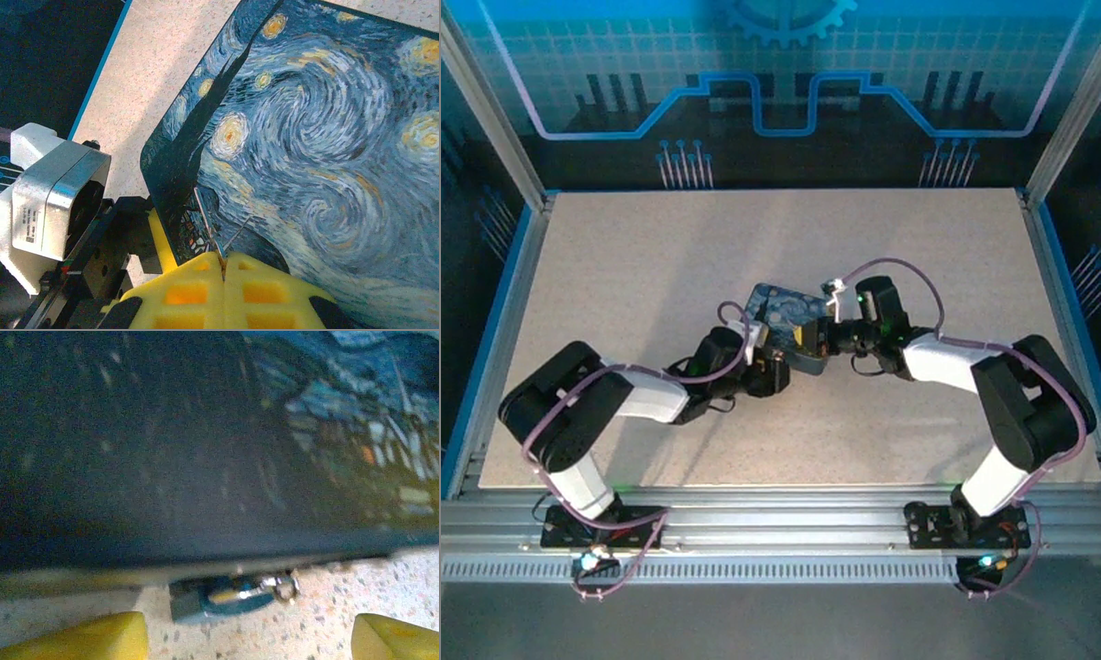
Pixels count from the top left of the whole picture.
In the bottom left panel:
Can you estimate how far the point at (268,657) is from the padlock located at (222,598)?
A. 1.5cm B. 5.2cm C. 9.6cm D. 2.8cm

B.

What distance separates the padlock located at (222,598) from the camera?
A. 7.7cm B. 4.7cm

A.

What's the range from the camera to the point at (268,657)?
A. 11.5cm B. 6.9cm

A.

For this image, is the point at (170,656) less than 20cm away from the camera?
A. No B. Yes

B.

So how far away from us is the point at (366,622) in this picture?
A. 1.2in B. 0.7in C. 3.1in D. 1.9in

C.

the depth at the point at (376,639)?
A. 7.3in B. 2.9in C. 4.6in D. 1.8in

B.

